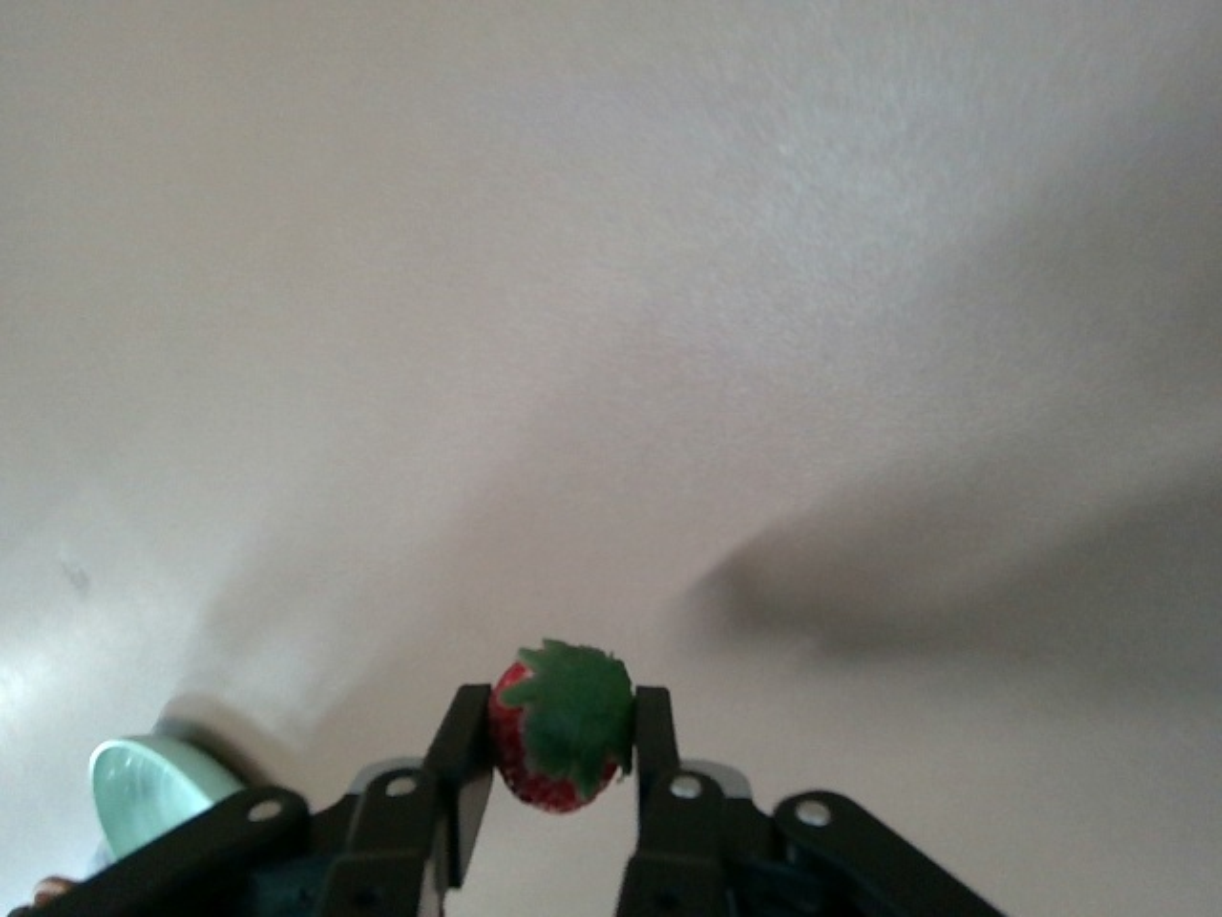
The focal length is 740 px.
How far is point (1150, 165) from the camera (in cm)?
12.7
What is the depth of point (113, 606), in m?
0.420
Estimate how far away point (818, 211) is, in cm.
15.8
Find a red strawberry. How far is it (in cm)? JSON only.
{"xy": [562, 702], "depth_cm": 13.8}
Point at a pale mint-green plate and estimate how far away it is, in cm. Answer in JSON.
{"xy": [172, 772], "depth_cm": 37.6}
